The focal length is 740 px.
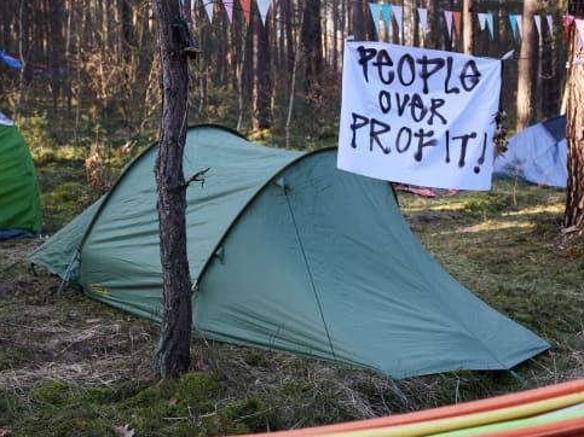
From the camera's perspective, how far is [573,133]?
296 inches

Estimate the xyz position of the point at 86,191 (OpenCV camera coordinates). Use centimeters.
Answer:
(-282, -38, 1028)

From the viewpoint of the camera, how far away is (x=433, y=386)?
13.6ft

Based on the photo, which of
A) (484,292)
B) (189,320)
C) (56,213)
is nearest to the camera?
(189,320)

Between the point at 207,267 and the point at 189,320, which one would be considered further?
the point at 207,267

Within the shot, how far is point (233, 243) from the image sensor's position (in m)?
5.00

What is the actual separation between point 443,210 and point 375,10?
4.04 meters

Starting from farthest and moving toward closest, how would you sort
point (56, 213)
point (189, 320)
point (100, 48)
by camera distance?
point (100, 48)
point (56, 213)
point (189, 320)

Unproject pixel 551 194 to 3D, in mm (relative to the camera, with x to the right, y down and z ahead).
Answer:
(4329, -393, 12098)

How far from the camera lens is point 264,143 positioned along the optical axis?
1460 cm

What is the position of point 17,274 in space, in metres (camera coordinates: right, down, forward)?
(-2.37, 0.48, 6.50)

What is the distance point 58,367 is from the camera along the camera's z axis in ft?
14.4

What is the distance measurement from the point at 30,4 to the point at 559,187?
1764cm

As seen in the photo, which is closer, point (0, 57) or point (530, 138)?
point (530, 138)

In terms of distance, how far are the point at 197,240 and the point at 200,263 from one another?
0.20 metres

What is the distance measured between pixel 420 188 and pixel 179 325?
26.7ft

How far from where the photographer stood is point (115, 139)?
47.1 ft

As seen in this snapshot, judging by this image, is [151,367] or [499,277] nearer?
[151,367]

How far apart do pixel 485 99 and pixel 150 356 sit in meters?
2.60

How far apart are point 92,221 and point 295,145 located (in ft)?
29.3

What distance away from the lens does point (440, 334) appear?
15.0 ft

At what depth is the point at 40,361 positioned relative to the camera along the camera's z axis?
4529mm

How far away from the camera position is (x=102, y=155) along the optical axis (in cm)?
1072
